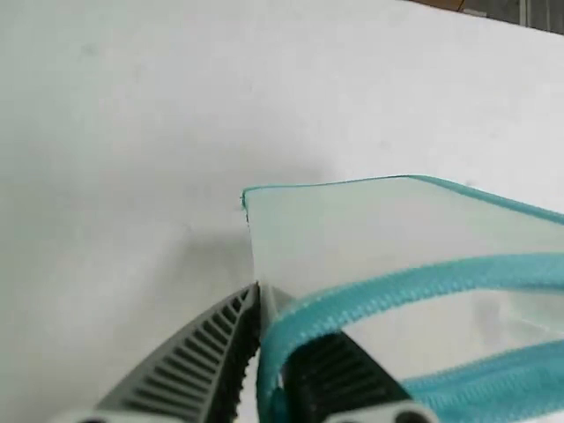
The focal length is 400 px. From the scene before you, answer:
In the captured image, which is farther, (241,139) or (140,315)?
(241,139)

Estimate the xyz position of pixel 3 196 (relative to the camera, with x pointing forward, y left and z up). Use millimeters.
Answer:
(357, 249, 14)

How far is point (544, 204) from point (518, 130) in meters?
0.08

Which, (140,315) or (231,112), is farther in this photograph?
(231,112)

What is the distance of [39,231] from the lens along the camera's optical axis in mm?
348

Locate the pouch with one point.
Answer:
(369, 229)

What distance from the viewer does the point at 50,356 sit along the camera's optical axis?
0.31 metres

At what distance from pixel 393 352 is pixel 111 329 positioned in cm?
22.8

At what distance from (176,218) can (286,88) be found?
0.18m

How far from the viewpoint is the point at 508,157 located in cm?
39.6

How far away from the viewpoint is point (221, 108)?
1.314 ft

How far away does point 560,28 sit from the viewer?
147.5 cm

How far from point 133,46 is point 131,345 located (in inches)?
11.89

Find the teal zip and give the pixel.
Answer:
[396, 287]

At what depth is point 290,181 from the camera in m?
0.38

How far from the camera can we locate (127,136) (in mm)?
384

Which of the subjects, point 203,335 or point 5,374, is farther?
point 5,374

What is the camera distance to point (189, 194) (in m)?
0.37

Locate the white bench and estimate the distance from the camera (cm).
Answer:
(131, 106), 39.7 cm

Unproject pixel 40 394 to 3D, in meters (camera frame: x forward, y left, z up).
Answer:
(0.305, 0.186, -0.140)
